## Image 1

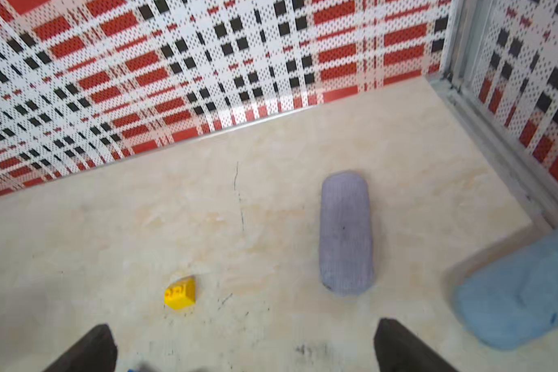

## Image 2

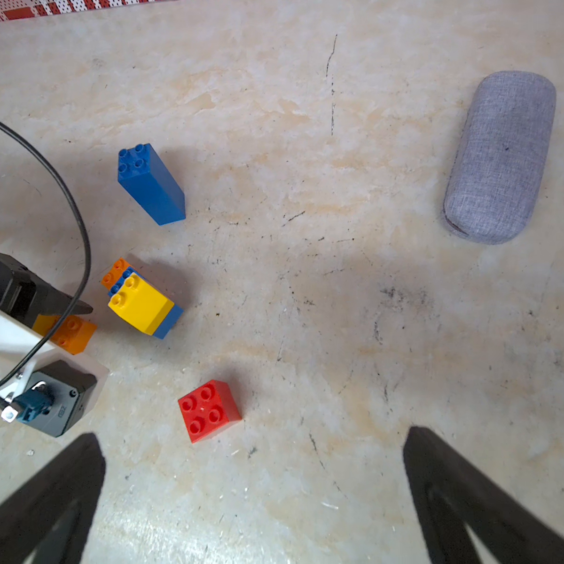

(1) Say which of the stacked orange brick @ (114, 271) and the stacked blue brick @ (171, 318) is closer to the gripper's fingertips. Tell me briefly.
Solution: Looks like the stacked blue brick.
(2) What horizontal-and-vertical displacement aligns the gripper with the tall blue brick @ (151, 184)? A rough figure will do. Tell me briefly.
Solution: The offset is 96 millimeters left and 28 millimeters up.
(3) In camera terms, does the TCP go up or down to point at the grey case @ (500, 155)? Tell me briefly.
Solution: That's a move up.
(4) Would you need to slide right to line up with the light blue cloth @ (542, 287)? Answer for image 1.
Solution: yes
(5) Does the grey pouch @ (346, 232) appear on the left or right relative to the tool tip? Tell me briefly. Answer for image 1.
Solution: Confirmed: right.
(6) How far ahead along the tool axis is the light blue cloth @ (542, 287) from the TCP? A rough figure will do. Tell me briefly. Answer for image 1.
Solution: Something like 122 millimeters.
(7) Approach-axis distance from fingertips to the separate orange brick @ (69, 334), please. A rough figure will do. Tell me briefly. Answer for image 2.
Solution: About 186 millimeters.
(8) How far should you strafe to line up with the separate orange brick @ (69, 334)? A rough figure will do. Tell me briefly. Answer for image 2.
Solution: Best guess: 177 millimeters left.
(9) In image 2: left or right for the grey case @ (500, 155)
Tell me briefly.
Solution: Right.
